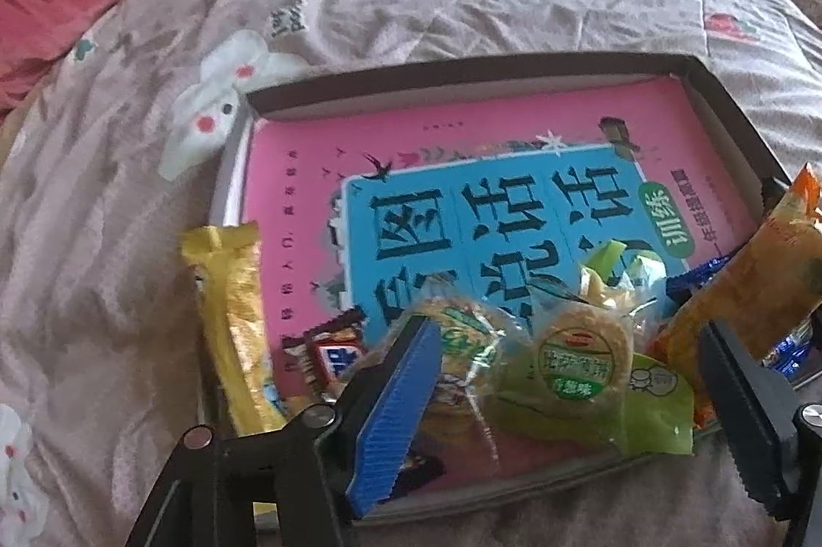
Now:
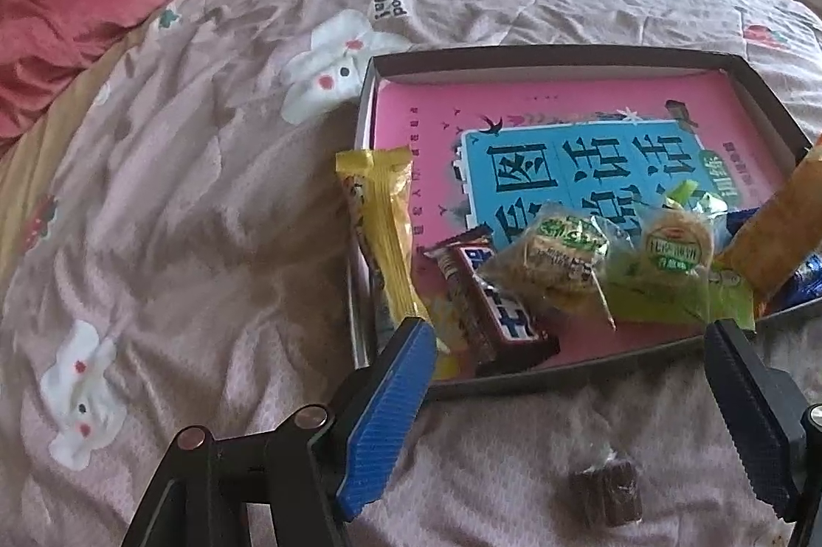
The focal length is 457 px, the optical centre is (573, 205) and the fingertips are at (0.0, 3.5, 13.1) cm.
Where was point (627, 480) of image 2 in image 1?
out of view
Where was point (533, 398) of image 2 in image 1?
[414, 528]
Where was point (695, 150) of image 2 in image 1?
[634, 184]
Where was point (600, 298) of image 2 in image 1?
[479, 423]
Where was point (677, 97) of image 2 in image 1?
[615, 113]
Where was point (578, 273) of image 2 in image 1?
[448, 395]
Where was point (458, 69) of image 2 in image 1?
[346, 98]
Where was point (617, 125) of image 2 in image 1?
[535, 157]
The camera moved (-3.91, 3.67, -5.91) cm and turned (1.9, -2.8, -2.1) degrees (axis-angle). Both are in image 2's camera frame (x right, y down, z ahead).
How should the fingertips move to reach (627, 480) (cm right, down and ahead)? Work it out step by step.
Match in image 1: out of view, so can't triangulate
Depth ≈ 16.5 cm
Right of the camera ≈ 2.2 cm
Down from the camera ≈ 11.5 cm
Offset = (right, down, depth) - fingertips = (2.2, 11.5, 16.5) - (0.0, 3.5, 13.1) = (2.2, 8.0, 3.4) cm
Between the fingers? no
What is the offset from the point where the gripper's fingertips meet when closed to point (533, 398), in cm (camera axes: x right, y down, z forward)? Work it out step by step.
Match in image 1: (414, 528)
Lens distortion: too large to triangulate
Depth ≈ 18.9 cm
Right of the camera ≈ -1.8 cm
Down from the camera ≈ 8.5 cm
Offset = (right, down, depth) - fingertips = (-1.8, 8.5, 18.9) - (0.0, 3.5, 13.1) = (-1.8, 5.0, 5.8) cm
Between the fingers? no
